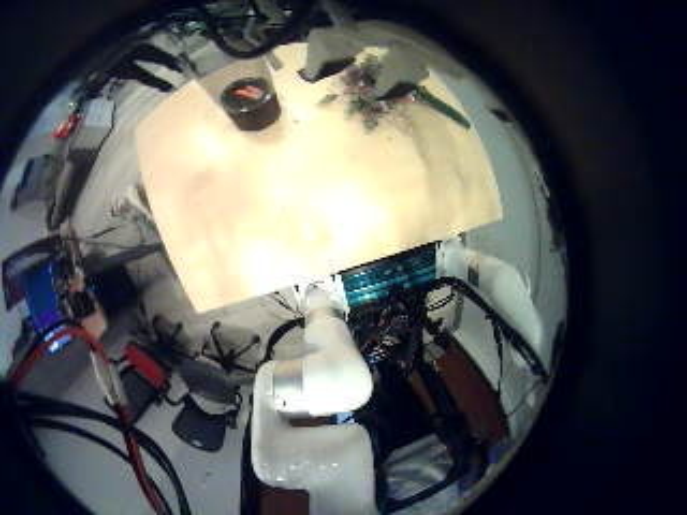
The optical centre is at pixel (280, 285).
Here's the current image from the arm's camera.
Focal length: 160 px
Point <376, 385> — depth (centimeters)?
62.5 centimeters
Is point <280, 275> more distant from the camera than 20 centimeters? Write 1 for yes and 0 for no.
1
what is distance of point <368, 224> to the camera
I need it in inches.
13.2 inches
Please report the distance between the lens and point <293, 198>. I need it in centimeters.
33.9 centimeters
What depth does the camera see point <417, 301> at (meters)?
0.432 meters
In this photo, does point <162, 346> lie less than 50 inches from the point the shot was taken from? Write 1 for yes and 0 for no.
0
